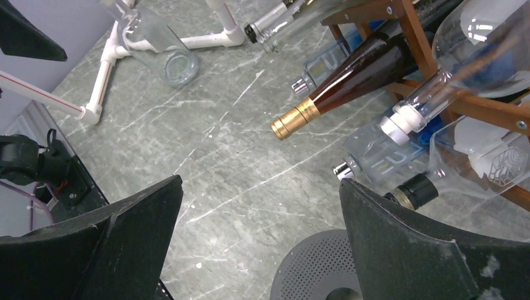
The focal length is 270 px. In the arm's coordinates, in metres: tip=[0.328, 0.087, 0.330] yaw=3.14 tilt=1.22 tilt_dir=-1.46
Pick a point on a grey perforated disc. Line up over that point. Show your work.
Grey perforated disc: pixel (315, 271)
Spot straight below the gripper: (326, 222)
Error right in the picture ≈ -0.012 m
Error up in the picture ≈ -0.067 m
Picture right, in the arm's axes = (cos(yaw), sin(yaw)) = (cos(3.14), sin(3.14)) = (-1.000, 0.002)
Picture up, in the arm's axes = (-sin(yaw), cos(yaw)) = (-0.002, -1.000)
Move = error right × picture right + error up × picture up = -0.012 × (-1.000, 0.002) + (-0.067) × (-0.002, -1.000) = (0.012, 0.067) m
New position = tip + move = (0.328, 0.087) + (0.012, 0.067) = (0.340, 0.154) m
Distance to move = √(0.012² + 0.067²) = 0.068 m
Lined up to begin with (within 0.02 m)? 0.068 ≥ 0.02, so no
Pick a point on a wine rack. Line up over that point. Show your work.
Wine rack: pixel (509, 115)
Spot straight below the gripper: (326, 222)
Error right in the picture ≈ 0.172 m
Error up in the picture ≈ 0.062 m
Picture right, in the arm's axes = (cos(yaw), sin(yaw)) = (cos(3.14), sin(3.14)) = (-1.000, 0.002)
Picture up, in the arm's axes = (-sin(yaw), cos(yaw)) = (-0.002, -1.000)
Move = error right × picture right + error up × picture up = 0.172 × (-1.000, 0.002) + 0.062 × (-0.002, -1.000) = (-0.172, -0.062) m
New position = tip + move = (0.328, 0.087) + (-0.172, -0.062) = (0.156, 0.025) m
Distance to move = √((-0.172)² + (-0.062)²) = 0.183 m
Lined up to begin with (within 0.02 m)? 0.183 ≥ 0.02, so no
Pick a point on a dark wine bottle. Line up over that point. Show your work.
Dark wine bottle: pixel (380, 62)
Spot straight below the gripper: (326, 222)
Error right in the picture ≈ 0.094 m
Error up in the picture ≈ 0.170 m
Picture right, in the arm's axes = (cos(yaw), sin(yaw)) = (cos(3.14), sin(3.14)) = (-1.000, 0.002)
Picture up, in the arm's axes = (-sin(yaw), cos(yaw)) = (-0.002, -1.000)
Move = error right × picture right + error up × picture up = 0.094 × (-1.000, 0.002) + 0.170 × (-0.002, -1.000) = (-0.094, -0.170) m
New position = tip + move = (0.328, 0.087) + (-0.094, -0.170) = (0.234, -0.083) m
Distance to move = √((-0.094)² + (-0.170)²) = 0.194 m
Lined up to begin with (within 0.02 m)? 0.194 ≥ 0.02, so no
